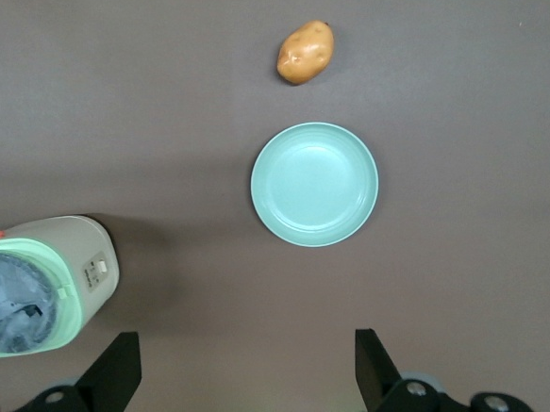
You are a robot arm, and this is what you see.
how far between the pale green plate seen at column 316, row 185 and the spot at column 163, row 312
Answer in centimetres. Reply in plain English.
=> They're about 35.6 centimetres apart.
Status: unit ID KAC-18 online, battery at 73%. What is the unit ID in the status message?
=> KAC-18
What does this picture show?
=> A potato, a round turquoise plate and a white and pale green container holding something bluish-grey lie on a plain surface, with two black gripper fingers at the bottom edge.
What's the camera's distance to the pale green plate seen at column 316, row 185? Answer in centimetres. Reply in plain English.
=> About 58.6 centimetres from the camera.
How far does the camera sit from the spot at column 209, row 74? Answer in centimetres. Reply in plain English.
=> 55.6 centimetres, roughly.
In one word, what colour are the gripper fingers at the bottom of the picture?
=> Black
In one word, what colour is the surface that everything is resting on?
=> Grey
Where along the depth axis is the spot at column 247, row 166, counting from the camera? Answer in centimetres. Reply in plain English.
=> It's roughly 58.9 centimetres from the lens.
